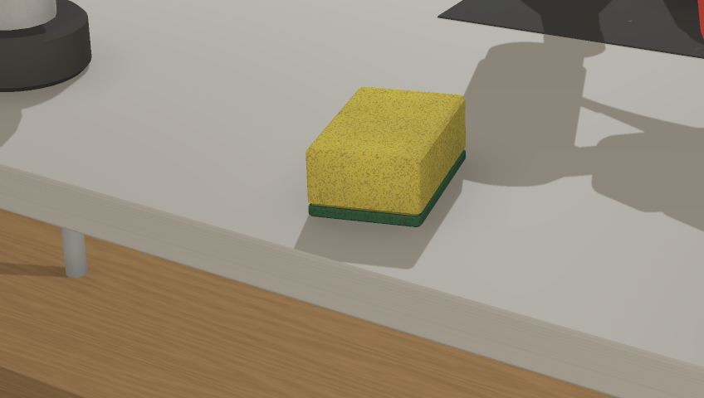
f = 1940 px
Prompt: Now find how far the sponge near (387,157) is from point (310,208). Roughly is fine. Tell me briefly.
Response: My estimate is 5 centimeters.

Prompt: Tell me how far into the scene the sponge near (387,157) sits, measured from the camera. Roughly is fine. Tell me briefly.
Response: Maybe 99 centimeters.

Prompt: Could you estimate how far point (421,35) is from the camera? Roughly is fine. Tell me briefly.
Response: Depth: 127 centimeters.

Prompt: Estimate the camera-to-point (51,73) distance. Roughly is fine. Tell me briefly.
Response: 120 centimeters from the camera.

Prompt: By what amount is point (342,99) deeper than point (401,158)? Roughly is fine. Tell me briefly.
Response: Looks like 18 centimeters.

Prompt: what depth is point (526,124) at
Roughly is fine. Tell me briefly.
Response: Looks like 112 centimeters.

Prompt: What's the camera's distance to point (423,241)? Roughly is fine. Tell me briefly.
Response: Looks like 98 centimeters.

